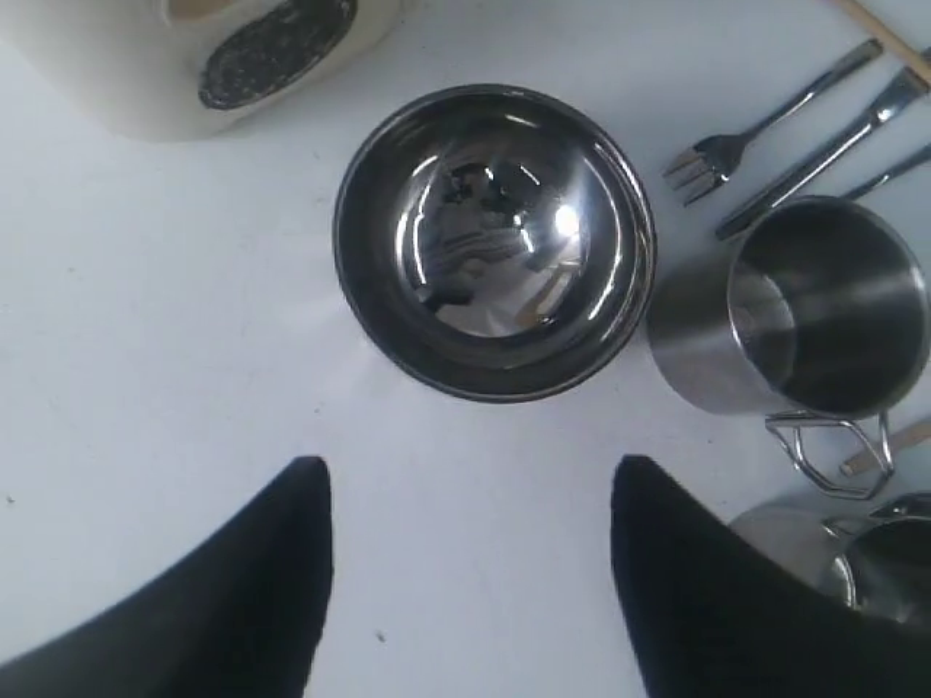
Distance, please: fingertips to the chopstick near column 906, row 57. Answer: Around 38.4cm to the chopstick near column 906, row 57.
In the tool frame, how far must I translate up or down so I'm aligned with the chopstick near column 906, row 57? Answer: Shift 6.6cm up.
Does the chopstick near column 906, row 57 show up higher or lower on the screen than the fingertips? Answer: The chopstick near column 906, row 57 is higher in the picture.
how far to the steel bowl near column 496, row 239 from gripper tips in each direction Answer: Should be 1.1cm right, 0.3cm up and 16.9cm forward.
